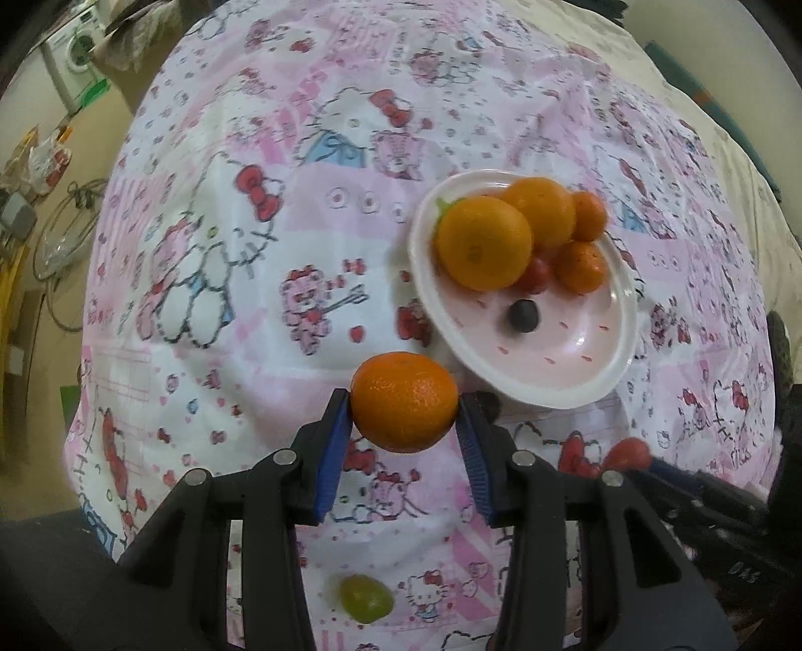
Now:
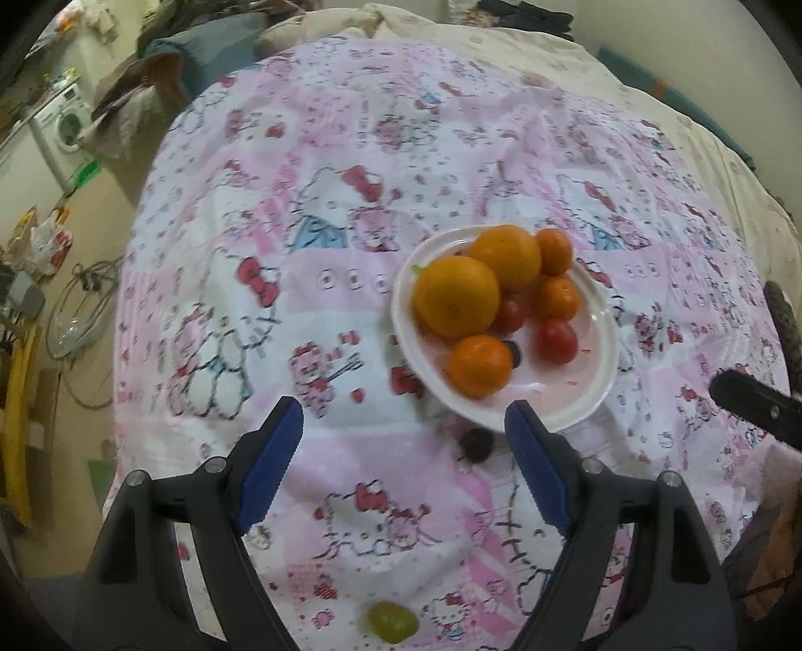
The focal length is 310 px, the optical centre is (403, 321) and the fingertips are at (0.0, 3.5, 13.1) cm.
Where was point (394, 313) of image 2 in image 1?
[411, 246]
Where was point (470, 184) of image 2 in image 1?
[507, 130]
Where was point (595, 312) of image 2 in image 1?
[617, 290]
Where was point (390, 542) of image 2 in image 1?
[371, 509]
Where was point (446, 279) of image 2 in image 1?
[477, 220]
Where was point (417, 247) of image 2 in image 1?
[444, 181]
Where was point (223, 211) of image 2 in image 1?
[231, 116]
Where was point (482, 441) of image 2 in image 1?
[488, 406]
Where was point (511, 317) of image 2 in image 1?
[536, 276]
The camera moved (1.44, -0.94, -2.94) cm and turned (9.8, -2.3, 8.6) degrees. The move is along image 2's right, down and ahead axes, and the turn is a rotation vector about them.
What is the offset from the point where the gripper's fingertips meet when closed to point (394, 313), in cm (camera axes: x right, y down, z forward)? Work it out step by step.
In image 1: (411, 246)
Lens distortion: small
Without the rotation = (411, 246) rotated by (-9.8, 2.3, -8.6) degrees = (416, 299)
Disparity in x = 416 − 394 = 22 px
Pixels from centre = 416 − 403 = 13 px
Depth = (focal length × move right − pixels from centre × move ahead) ÷ disparity = (310 × 1.44 − 13 × (-2.94)) ÷ 22 = (446.4 − (-38.22)) ÷ 22 = 484.62 ÷ 22 = 22.0 cm
Right of the camera = (x − centre x) × depth ÷ focal length = (394 − 403) × 22.0 ÷ 310 = -0.6 cm
Down from the camera = (y − centre y) × depth ÷ focal length = (313 − 321) × 22.0 ÷ 310 = -0.6 cm
Offset = (right, down, depth) − fingertips = (-0.6, -0.6, 22.0) − (0.0, 3.5, 13.1) = (-0.6, -4.1, 8.9) cm
Between the fingers? no
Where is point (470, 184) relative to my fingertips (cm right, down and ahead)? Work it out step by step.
In image 1: (507, 130)
Lens distortion: too large to triangulate
Depth by eye ≈ 30.9 cm
Right of the camera ≈ 7.4 cm
Down from the camera ≈ -15.0 cm
Offset = (right, down, depth) − fingertips = (7.4, -15.0, 30.9) − (0.0, 3.5, 13.1) = (7.4, -18.5, 17.8) cm
Between the fingers? no
